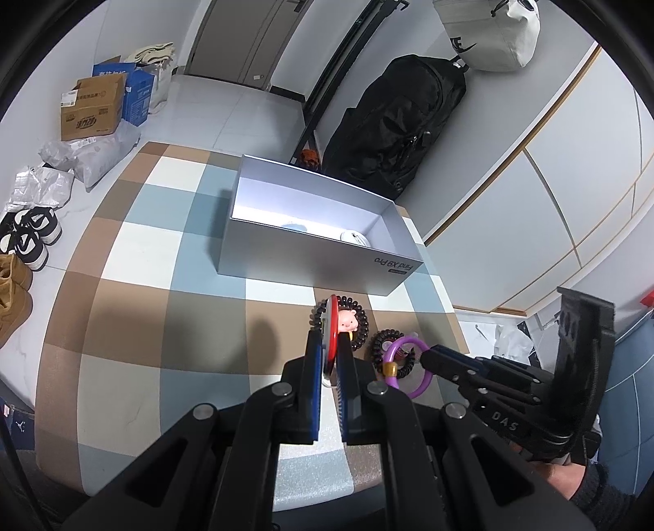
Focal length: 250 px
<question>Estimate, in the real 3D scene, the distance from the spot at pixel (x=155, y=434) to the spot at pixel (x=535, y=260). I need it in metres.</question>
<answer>1.074 metres</answer>
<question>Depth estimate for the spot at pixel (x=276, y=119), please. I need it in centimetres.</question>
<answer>149.7 centimetres</answer>
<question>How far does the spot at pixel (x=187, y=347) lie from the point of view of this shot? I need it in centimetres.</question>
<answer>15.0 centimetres</answer>
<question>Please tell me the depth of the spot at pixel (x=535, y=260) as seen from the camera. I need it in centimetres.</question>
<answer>69.7 centimetres</answer>
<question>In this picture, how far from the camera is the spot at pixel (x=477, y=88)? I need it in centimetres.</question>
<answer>36.6 centimetres</answer>
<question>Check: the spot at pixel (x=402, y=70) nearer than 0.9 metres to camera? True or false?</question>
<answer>True</answer>
